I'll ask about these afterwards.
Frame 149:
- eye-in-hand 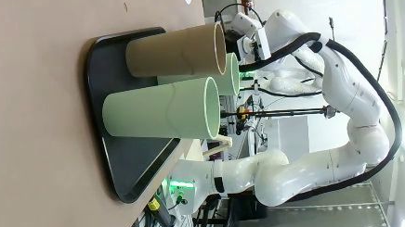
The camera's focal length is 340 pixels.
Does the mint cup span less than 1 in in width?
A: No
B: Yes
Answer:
A: No
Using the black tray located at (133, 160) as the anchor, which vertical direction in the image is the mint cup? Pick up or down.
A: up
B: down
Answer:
A: up
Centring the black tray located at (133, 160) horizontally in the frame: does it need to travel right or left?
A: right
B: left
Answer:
A: right
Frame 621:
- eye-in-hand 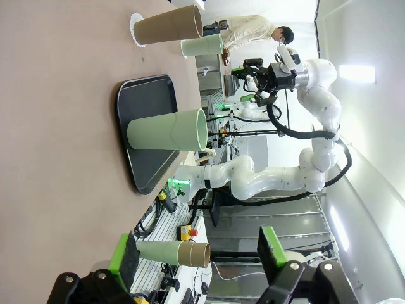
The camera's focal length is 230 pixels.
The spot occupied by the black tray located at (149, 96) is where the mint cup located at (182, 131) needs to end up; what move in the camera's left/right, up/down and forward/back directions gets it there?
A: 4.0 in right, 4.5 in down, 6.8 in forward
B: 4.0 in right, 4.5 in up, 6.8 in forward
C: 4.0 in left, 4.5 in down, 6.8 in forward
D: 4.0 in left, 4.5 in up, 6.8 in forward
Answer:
D: 4.0 in left, 4.5 in up, 6.8 in forward
